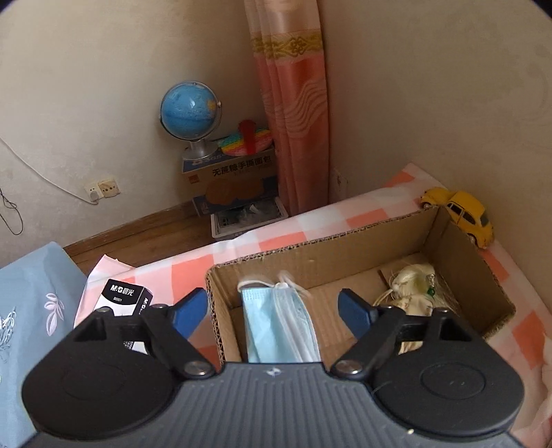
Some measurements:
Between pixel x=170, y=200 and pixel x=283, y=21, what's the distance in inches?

36.3

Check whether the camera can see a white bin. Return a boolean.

false

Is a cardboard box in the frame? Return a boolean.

true

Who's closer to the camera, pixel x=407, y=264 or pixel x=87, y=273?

pixel x=407, y=264

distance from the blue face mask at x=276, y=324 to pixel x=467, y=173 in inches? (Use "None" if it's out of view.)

12.9

